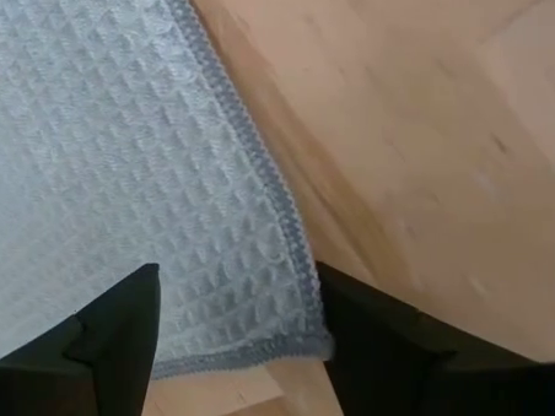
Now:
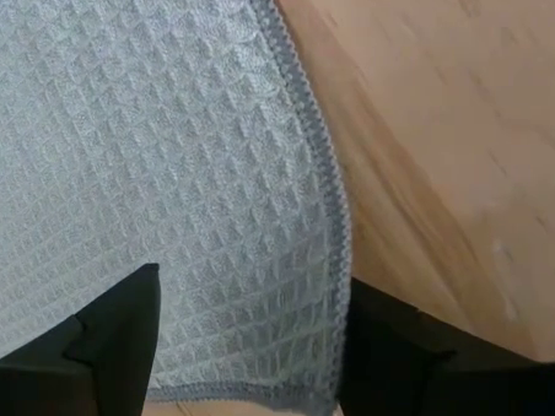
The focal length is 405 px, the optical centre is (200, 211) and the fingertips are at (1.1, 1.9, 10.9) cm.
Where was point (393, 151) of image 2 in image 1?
[306, 141]
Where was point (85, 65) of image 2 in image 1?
[22, 68]
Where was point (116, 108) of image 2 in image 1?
[53, 106]
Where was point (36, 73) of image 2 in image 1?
out of view
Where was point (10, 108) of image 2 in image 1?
out of view
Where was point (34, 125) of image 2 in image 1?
out of view
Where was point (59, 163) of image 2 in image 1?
[8, 165]
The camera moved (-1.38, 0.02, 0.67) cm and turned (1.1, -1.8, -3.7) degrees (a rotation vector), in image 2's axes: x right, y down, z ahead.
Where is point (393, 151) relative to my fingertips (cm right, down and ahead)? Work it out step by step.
Same point in image 1: (306, 141)
Lens distortion: small
Without the rotation = (306, 141) rotated by (-1.1, 1.8, 3.7) degrees = (323, 156)
Shift in x = 323 − 393 = -70 px
Pixels from centre = 323 − 200 = 123 px
Depth = (focal length × move right − pixels from centre × move ahead) ÷ shift = (405 × (-1.38) − 123 × 0.67) ÷ (-70) = (-558.9 − 82.41) ÷ (-70) = -641.31 ÷ (-70) = 9.2 cm
Right of the camera = (x − centre x) × depth ÷ focal length = (393 − 200) × 9.2 ÷ 405 = 4.4 cm
Down from the camera = (y − centre y) × depth ÷ focal length = (151 − 211) × 9.2 ÷ 405 = -1.4 cm
Offset = (right, down, depth) − fingertips = (4.4, -1.4, 9.2) − (1.1, 1.9, 10.9) = (3.3, -3.3, -1.7) cm
Between the fingers? no
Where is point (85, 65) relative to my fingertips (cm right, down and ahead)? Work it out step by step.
Same point in image 1: (22, 68)
Lens distortion: small
Without the rotation = (22, 68) rotated by (-1.1, 1.8, 3.7) degrees = (47, 68)
Shift in x = 47 − 85 = -38 px
Pixels from centre = 47 − 200 = -153 px
Depth = (focal length × move right − pixels from centre × move ahead) ÷ shift = (405 × (-1.38) − (-153) × 0.67) ÷ (-38) = (-558.9 − (-102.51)) ÷ (-38) = -456.39 ÷ (-38) = 12.0 cm
Right of the camera = (x − centre x) × depth ÷ focal length = (85 − 200) × 12.0 ÷ 405 = -3.4 cm
Down from the camera = (y − centre y) × depth ÷ focal length = (65 − 211) × 12.0 ÷ 405 = -4.3 cm
Offset = (right, down, depth) − fingertips = (-3.4, -4.3, 12.0) − (1.1, 1.9, 10.9) = (-4.5, -6.2, 1.1) cm
Between the fingers? no
